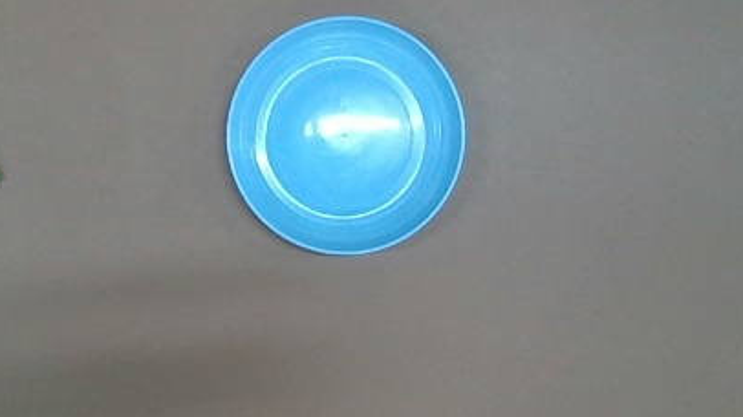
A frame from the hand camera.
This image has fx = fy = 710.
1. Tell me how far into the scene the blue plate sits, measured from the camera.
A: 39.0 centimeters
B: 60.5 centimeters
B
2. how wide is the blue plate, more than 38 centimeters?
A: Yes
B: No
B
